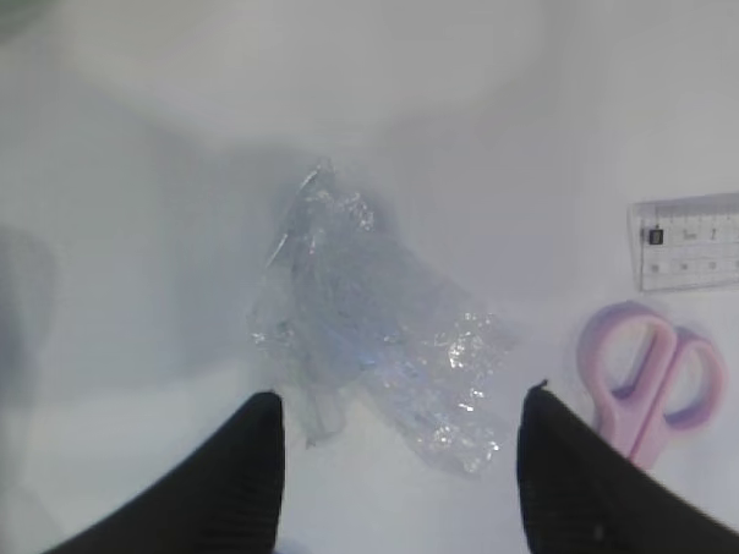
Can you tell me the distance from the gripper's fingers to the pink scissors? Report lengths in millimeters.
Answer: 100 millimetres
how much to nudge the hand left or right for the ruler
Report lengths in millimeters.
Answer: 97 millimetres right
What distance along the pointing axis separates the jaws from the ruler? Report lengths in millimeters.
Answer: 80 millimetres
